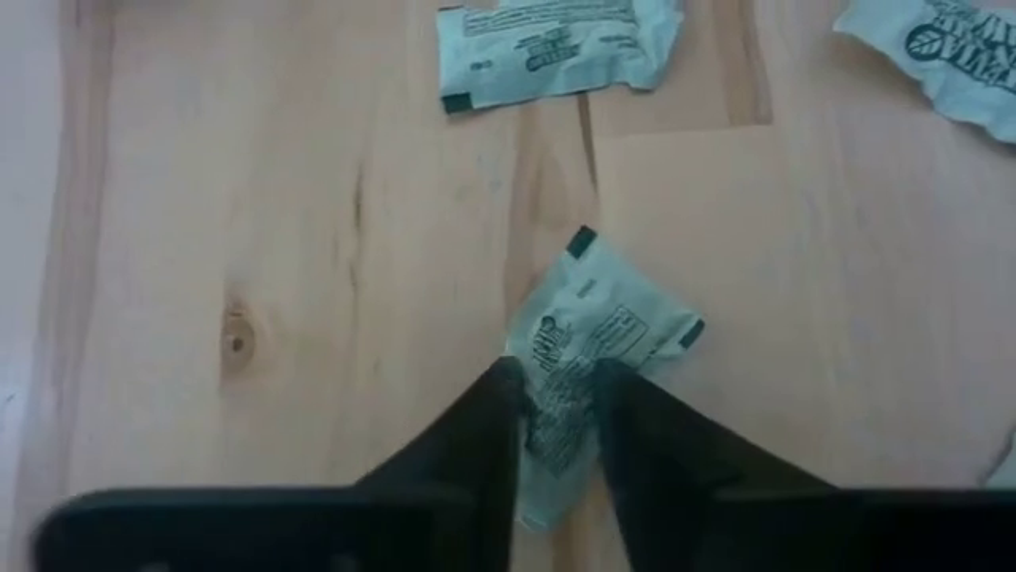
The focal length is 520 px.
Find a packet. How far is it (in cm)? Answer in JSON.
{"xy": [527, 50], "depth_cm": 12.0}
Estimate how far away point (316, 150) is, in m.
0.124
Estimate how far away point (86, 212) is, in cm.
12.3
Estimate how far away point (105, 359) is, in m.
0.117
